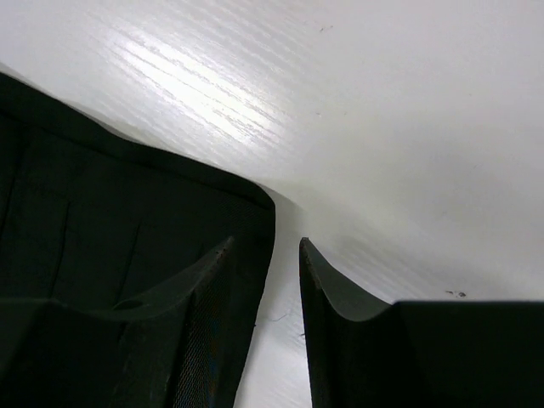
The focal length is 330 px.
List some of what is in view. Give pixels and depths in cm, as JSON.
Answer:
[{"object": "skirt", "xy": [110, 204], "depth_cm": 18.2}]

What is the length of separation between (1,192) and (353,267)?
20.5 centimetres

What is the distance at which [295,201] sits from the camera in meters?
0.18

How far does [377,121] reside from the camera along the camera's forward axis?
6.74 inches

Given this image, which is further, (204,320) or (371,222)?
(371,222)

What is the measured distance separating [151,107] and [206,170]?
0.152ft

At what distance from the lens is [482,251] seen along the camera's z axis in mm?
176

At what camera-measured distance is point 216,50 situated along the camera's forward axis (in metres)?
0.17

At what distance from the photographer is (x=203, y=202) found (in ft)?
0.60

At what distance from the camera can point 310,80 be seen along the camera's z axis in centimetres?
17.1

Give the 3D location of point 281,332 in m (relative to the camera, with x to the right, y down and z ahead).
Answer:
(0.001, 0.078, 0.197)

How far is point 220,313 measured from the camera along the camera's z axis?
0.12 metres

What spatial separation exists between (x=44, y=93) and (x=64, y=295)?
11.8cm

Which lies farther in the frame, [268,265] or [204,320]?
[268,265]

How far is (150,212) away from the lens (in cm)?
18.1

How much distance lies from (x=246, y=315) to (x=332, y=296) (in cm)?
12.2

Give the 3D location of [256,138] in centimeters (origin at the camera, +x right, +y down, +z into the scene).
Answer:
(-1.3, -3.4, 18.0)
